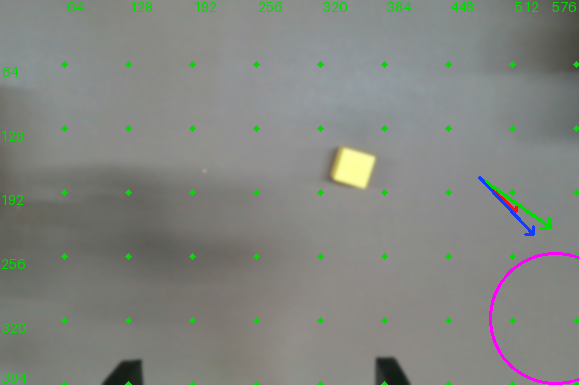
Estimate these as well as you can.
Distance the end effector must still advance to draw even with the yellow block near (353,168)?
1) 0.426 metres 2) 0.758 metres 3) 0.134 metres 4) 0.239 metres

1

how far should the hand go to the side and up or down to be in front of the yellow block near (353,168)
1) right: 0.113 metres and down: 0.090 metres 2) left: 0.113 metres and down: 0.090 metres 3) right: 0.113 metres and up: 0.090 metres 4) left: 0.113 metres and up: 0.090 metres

3

